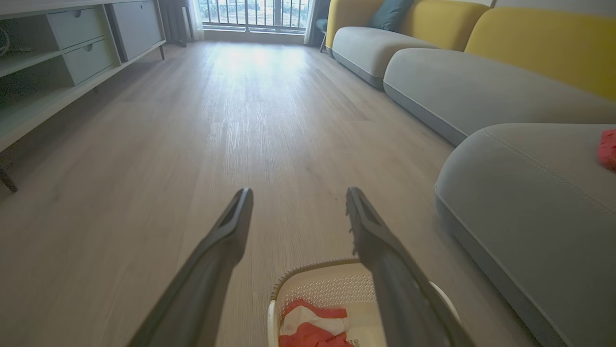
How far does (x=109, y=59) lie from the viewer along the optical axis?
50.90 inches

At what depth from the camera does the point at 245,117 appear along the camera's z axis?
1.321 metres

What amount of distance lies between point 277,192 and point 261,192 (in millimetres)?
58

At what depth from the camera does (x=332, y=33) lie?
271.7cm

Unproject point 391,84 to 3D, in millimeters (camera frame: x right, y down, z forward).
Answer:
(593, -575, 1619)

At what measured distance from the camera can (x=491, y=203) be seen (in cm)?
53.8

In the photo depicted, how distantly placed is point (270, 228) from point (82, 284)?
0.471 metres

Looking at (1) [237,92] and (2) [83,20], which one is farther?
(1) [237,92]

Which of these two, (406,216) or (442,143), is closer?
(406,216)

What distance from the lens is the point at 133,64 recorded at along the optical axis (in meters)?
2.027

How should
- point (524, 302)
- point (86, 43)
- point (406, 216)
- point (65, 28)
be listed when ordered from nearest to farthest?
point (524, 302) → point (406, 216) → point (65, 28) → point (86, 43)

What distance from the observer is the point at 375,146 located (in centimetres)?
115.7

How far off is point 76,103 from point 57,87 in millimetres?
389

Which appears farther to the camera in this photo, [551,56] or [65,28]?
[551,56]

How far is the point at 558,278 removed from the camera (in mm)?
404

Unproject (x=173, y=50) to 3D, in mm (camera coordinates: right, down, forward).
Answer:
(-1450, -1277, 2544)

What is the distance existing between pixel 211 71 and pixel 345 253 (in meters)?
1.957

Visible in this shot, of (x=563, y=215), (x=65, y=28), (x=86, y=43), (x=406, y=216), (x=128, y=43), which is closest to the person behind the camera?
(x=563, y=215)

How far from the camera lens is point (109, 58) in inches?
51.24

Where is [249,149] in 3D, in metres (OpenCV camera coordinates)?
(-0.253, -0.082, 1.065)

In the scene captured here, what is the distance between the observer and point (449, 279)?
0.611 meters

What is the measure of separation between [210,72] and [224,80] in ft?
0.917

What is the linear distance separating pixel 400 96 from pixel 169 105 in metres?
1.444
